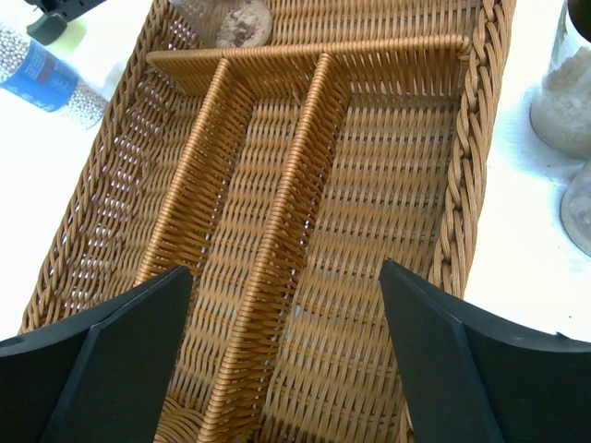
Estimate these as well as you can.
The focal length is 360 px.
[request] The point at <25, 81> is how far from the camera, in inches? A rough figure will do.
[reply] ~14 inches
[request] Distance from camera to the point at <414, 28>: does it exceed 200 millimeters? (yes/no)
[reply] yes
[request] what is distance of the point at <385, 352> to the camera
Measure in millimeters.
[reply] ~217 millimeters
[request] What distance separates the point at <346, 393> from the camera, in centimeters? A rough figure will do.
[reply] ~22 centimeters
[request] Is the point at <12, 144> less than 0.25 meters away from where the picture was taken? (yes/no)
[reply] no
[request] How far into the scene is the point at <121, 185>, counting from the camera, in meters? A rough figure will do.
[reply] ~0.31 meters
